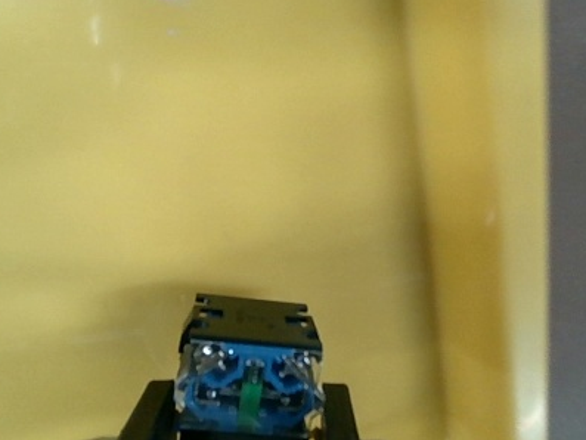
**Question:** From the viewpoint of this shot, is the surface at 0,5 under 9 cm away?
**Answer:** no

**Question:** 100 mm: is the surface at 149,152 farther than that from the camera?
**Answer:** yes

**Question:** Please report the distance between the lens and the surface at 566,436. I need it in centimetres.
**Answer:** The camera is 23.9 cm from the surface at 566,436.

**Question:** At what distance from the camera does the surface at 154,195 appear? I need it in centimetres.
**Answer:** It's about 16.7 cm away.

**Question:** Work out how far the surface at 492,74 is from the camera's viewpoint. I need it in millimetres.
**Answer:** I'd say 146 mm.

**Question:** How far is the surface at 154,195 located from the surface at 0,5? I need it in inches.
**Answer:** About 2.5 in, straight-line.

